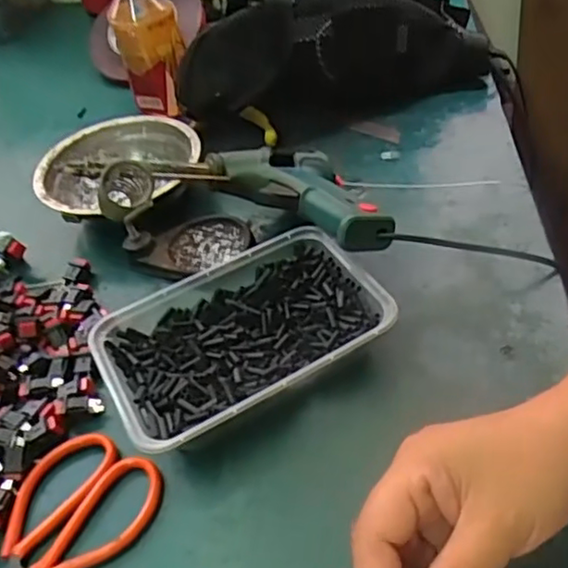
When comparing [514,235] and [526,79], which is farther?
[526,79]

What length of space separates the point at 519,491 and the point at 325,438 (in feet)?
0.502

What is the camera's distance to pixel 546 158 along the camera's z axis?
34.16 inches

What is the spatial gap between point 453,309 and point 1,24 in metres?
0.654

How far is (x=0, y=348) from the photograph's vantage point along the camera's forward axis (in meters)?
0.427

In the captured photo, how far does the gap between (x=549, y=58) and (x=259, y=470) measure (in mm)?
665

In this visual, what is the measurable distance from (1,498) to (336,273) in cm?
22.7

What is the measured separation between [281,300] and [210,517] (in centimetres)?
14.2

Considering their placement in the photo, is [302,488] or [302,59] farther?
[302,59]

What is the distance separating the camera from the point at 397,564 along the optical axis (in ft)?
0.759

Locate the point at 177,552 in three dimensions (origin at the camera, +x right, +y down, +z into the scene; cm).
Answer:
(-5.3, 13.9, 33.0)

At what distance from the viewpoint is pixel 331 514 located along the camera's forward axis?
33.3 centimetres

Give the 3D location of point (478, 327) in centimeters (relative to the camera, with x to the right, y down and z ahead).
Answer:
(12.7, 2.9, 39.3)

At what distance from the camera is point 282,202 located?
44.0cm

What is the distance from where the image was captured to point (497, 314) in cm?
39.7

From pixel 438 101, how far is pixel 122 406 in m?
0.389

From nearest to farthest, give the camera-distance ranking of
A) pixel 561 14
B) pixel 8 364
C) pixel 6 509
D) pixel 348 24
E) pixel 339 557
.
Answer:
pixel 339 557 → pixel 6 509 → pixel 8 364 → pixel 348 24 → pixel 561 14

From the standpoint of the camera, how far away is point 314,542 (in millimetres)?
324

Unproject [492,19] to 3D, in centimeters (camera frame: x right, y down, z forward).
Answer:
(26.4, -33.2, 77.1)

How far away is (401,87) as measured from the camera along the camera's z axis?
606 millimetres

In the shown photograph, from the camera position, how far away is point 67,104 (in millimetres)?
679

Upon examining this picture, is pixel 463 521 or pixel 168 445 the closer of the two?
pixel 463 521

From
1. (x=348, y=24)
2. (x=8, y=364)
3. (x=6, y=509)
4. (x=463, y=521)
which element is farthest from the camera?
(x=348, y=24)
